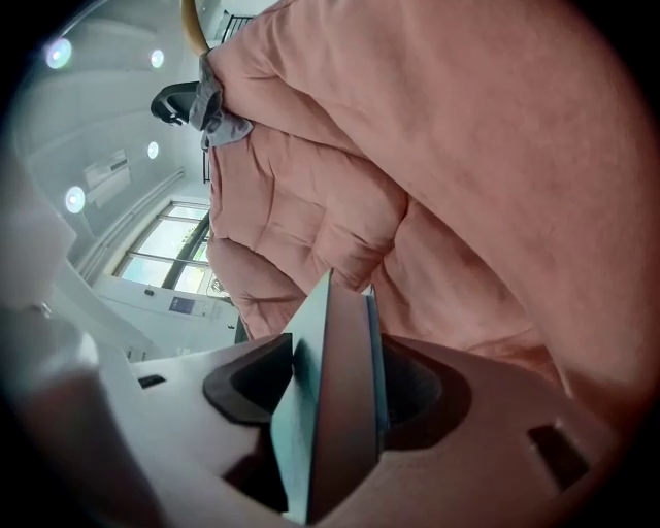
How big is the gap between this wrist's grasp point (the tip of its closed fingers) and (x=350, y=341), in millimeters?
33

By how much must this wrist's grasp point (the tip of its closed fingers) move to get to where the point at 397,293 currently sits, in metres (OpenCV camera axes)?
(0.124, 0.003, 0.159)

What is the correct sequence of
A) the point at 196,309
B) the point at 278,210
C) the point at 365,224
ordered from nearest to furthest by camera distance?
the point at 365,224 < the point at 278,210 < the point at 196,309

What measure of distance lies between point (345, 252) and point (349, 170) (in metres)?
0.16

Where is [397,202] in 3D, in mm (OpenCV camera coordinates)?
(102, -93, 225)

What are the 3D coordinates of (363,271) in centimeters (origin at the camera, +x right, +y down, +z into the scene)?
(7.0, 2.2, 34.5)

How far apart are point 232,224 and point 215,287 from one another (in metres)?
3.32

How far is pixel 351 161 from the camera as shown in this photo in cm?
22.1

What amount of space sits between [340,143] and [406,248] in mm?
188

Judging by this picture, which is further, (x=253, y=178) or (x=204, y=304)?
(x=204, y=304)

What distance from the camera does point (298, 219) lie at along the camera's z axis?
36.4 centimetres

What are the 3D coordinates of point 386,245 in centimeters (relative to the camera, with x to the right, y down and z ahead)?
(10.5, -3.1, 29.3)

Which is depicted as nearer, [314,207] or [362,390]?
[362,390]

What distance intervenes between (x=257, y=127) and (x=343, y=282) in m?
0.41

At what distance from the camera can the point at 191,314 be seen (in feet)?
7.38

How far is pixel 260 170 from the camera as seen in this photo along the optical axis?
1.041 feet

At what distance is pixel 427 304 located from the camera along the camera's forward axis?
20.5 centimetres

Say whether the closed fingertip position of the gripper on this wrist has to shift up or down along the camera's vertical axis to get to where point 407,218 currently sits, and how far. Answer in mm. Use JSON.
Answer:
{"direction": "up", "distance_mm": 121}

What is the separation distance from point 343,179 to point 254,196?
25.1 centimetres

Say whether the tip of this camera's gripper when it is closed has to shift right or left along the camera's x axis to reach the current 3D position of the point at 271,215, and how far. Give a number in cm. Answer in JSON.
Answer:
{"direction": "left", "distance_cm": 15.7}

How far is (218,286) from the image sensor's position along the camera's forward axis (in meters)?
2.85

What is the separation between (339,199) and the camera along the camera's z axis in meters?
0.27

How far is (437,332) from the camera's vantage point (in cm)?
19.2

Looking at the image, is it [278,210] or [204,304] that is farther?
[204,304]

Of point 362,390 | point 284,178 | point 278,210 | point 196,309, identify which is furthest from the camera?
point 196,309

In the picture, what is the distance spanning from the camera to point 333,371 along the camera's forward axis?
6.8 centimetres

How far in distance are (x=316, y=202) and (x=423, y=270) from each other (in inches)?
9.44
